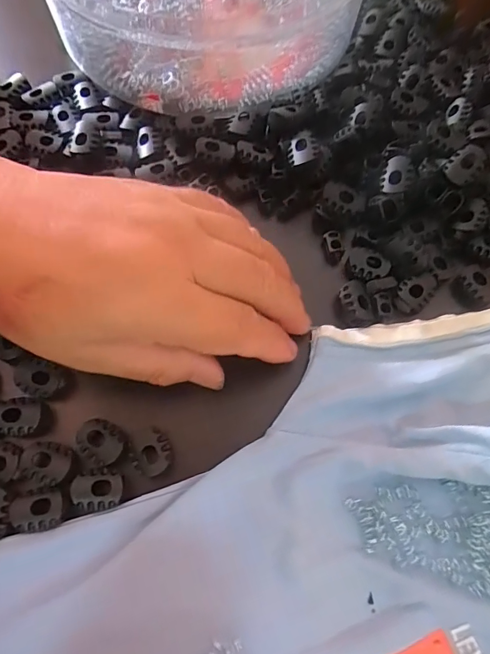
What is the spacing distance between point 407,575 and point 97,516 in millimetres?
132

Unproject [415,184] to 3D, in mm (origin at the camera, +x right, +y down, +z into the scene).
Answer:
(88, -73, 219)

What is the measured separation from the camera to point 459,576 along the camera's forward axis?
0.176 metres

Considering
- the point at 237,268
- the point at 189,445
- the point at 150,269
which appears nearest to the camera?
the point at 150,269

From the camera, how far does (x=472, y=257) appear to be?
0.228 meters

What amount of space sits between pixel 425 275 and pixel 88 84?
0.727 ft

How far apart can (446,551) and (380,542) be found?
2.8cm

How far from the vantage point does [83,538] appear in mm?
175

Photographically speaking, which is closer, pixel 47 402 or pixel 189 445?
pixel 47 402

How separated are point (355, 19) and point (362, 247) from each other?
15.6cm

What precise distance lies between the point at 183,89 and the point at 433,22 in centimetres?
17.5

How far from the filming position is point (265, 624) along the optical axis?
0.552 feet

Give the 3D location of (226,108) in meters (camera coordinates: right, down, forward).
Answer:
(-0.011, -0.125, 0.243)

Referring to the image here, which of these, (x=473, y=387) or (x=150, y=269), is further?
(x=473, y=387)

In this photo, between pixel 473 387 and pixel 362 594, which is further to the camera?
pixel 473 387

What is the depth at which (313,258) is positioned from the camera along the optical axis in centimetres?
23.8

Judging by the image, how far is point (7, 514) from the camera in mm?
176

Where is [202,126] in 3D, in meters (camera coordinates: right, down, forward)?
(-0.023, -0.111, 0.235)

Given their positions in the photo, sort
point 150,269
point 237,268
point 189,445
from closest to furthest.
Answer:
point 150,269, point 237,268, point 189,445

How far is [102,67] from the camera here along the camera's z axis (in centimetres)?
24.0

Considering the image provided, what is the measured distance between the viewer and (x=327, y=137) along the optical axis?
0.758 ft

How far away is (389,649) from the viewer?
0.547 ft

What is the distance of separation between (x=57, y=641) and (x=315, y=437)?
0.422 ft
